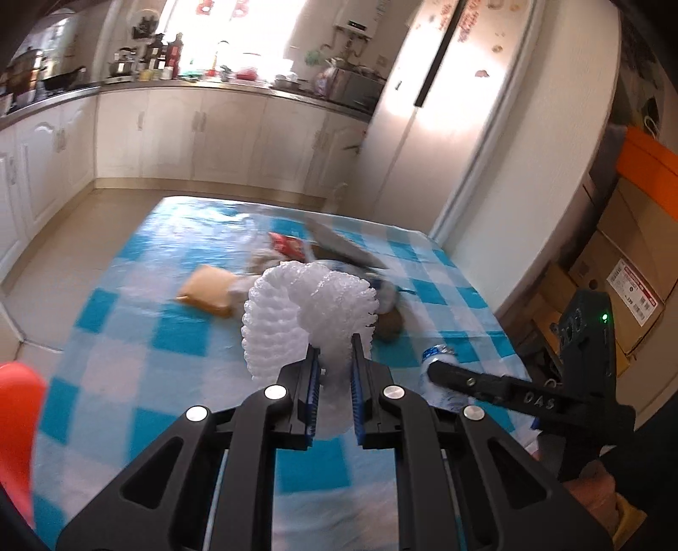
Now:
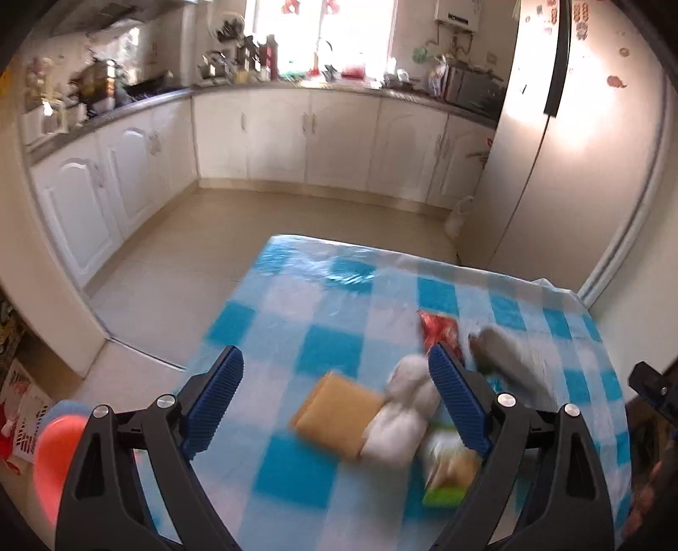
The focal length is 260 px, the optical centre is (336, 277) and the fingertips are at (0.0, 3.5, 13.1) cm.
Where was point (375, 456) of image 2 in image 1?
[236, 303]
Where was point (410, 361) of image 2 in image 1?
[260, 252]
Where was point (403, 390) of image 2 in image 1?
[254, 263]
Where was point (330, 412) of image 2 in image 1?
[203, 285]
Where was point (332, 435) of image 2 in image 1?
[205, 296]
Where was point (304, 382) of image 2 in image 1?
[186, 274]
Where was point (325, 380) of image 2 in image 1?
[198, 268]
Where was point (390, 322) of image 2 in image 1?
[250, 241]
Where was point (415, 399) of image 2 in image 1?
[262, 267]
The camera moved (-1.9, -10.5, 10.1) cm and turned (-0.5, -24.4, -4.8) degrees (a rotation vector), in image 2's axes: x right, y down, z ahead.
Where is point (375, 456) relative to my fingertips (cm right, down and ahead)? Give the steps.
Same point in image 1: (236, 303)
Lens distortion: too large to triangulate
Depth by eye ~ 14.9 cm
Right of the camera ~ 2.7 cm
Down from the camera ~ 12.6 cm
Offset = (right, down, depth) - fingertips = (2.7, 12.6, 14.9) - (0.0, 3.5, 13.1) = (2.7, 9.1, 1.8) cm
Would closing now pinch that exact spot? no
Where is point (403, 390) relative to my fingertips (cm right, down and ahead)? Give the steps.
Same point in image 1: (254, 263)
Lens distortion: too large to triangulate
Depth by eye ~ 18.2 cm
Right of the camera ~ 5.2 cm
Down from the camera ~ 8.7 cm
Offset = (right, down, depth) - fingertips = (5.2, 8.7, 18.2) - (0.0, 3.5, 13.1) = (5.2, 5.2, 5.1) cm
Would closing now pinch that exact spot? no
